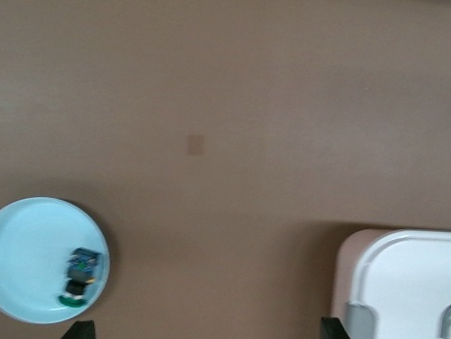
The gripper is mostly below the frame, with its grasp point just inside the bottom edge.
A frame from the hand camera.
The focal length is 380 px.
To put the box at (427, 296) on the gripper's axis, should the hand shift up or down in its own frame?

down

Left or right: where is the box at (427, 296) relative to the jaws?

right

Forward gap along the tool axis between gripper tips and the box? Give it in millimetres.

roughly 254 mm

